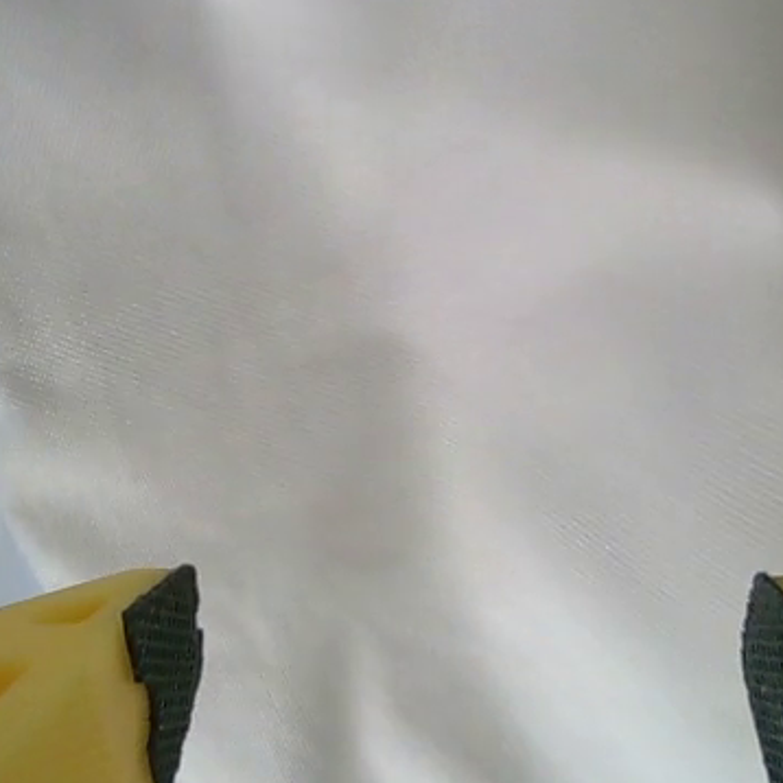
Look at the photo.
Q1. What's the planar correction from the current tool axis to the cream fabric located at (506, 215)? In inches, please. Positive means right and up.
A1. [0.2, 0.8]

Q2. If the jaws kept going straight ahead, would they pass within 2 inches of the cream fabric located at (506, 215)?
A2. Yep.

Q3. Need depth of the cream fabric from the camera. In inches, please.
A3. 5.8

